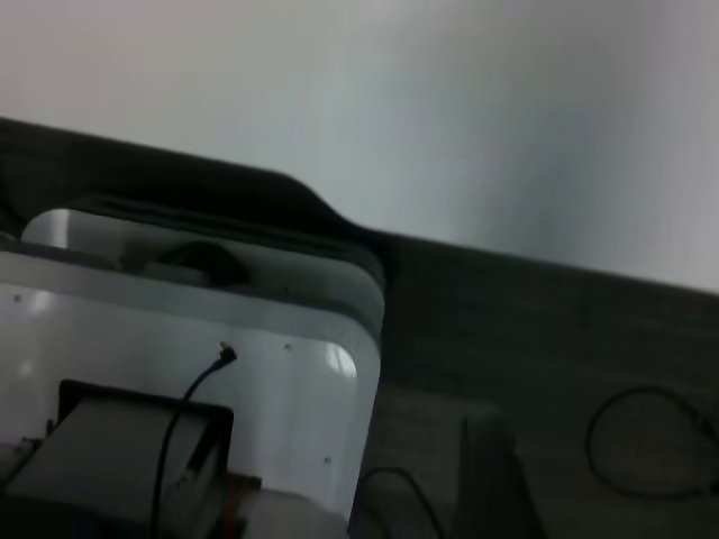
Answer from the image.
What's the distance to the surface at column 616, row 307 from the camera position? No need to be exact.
1317 mm

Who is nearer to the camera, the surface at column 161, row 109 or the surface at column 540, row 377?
the surface at column 161, row 109

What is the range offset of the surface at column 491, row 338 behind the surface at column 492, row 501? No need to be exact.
1262 mm

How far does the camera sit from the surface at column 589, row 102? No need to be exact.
395 mm

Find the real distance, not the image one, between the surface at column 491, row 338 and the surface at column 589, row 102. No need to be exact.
996 mm

